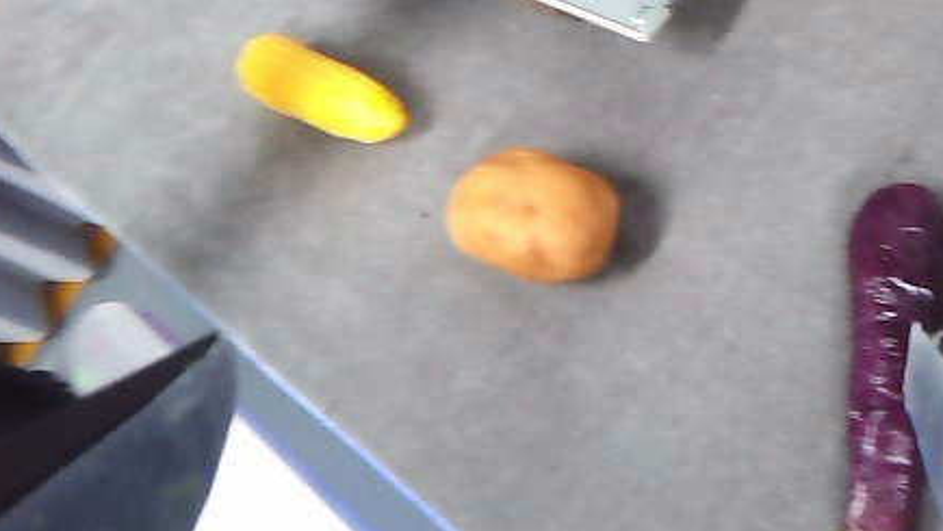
> From the wrist camera, does the eggplant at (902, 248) show up left or right of the gripper?
right
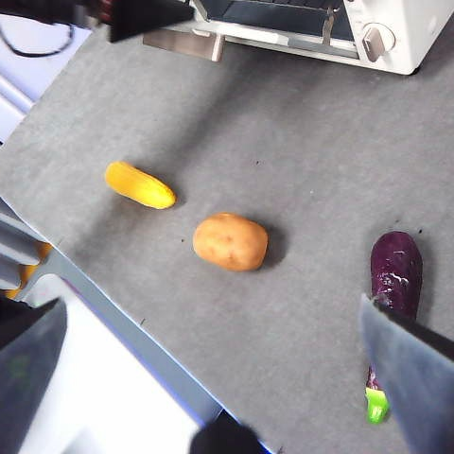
> From the wrist camera, does the eggplant show up left or right of the gripper?
right
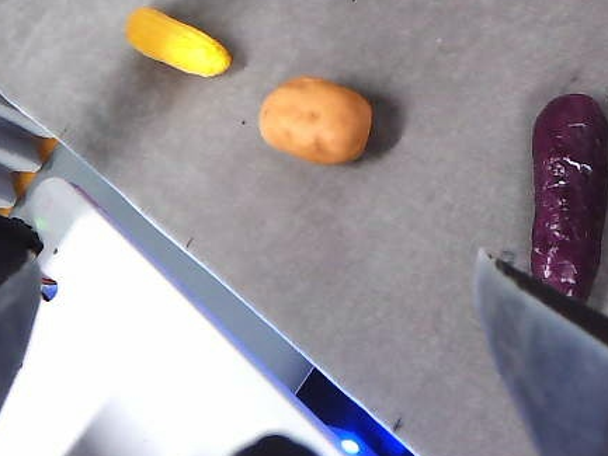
> From the wrist camera, does the eggplant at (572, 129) show up left or right of the gripper?
right
